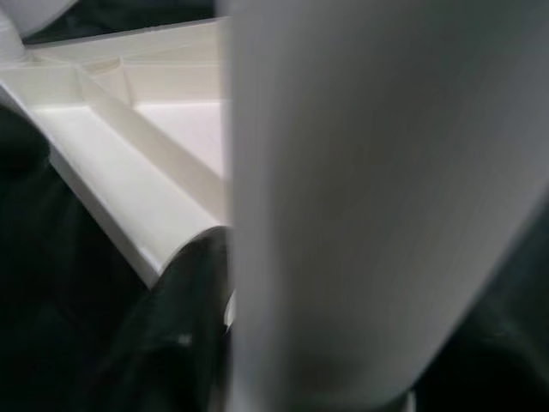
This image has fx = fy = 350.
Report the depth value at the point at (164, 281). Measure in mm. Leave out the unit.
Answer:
65
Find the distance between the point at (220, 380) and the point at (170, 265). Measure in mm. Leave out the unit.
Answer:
24
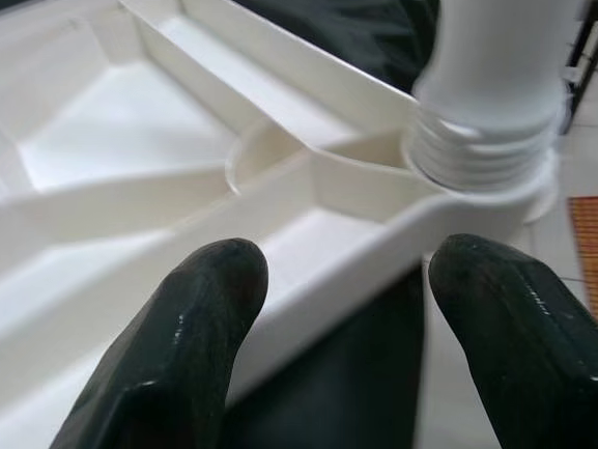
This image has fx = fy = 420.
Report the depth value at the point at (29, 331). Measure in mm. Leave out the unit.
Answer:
116
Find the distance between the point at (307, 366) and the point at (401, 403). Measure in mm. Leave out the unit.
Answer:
34
